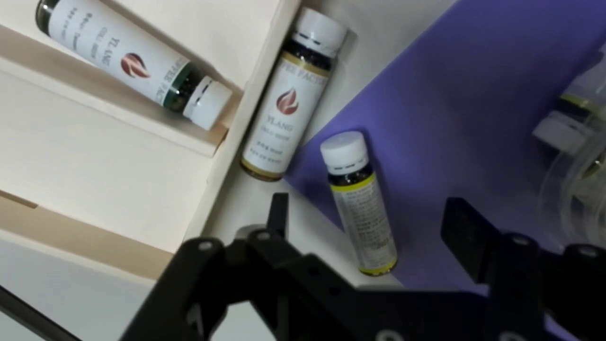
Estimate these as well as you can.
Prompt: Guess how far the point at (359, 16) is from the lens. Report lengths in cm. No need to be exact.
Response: 16

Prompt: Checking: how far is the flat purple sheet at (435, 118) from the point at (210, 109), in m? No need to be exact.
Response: 0.11

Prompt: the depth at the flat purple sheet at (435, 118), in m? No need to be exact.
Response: 0.17

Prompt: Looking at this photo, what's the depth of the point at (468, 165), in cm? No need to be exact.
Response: 19

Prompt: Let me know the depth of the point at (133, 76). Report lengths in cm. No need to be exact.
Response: 14

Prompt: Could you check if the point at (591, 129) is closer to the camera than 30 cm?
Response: yes

